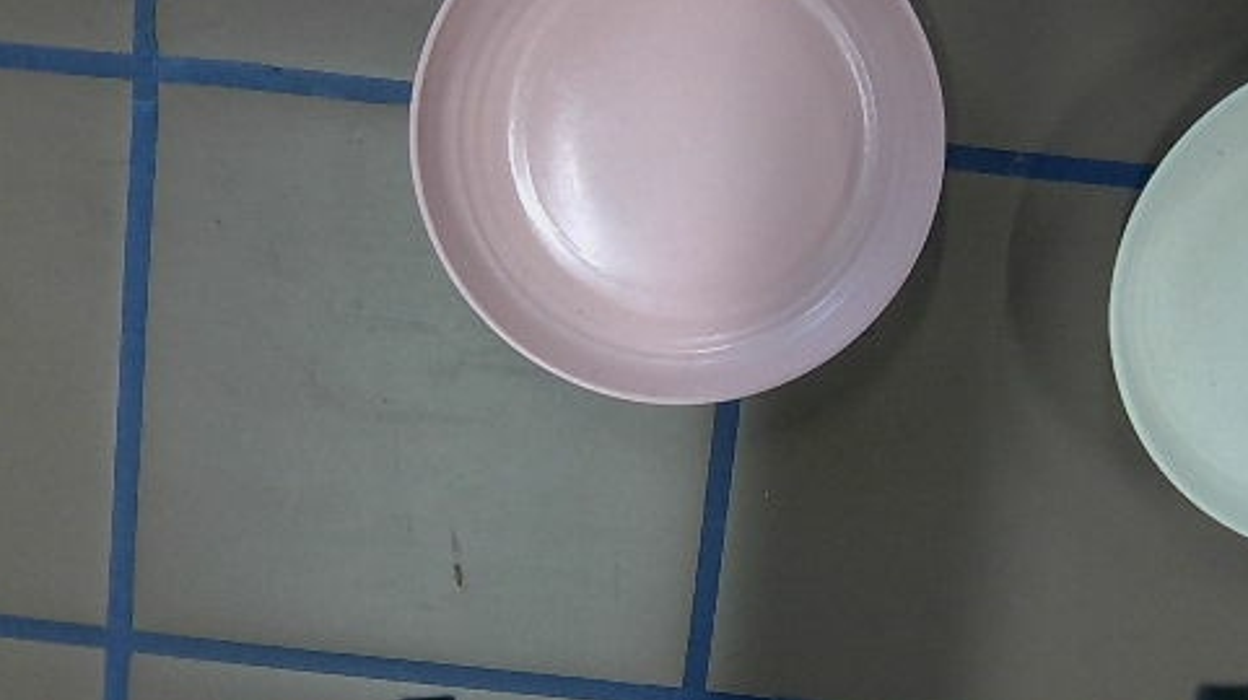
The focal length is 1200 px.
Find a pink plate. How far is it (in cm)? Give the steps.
Pixel: (681, 102)
Opposite edges: (411, 134), (943, 134)
Apparent size = 943 - 411 = 532 px
Real size ~ 20.3 cm
Depth = focal length * real size / apparent size = 1200 * 20.3 / 532 = 45.8 cm
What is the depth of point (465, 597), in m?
0.504
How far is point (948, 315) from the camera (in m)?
0.488
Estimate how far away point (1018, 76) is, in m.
0.474
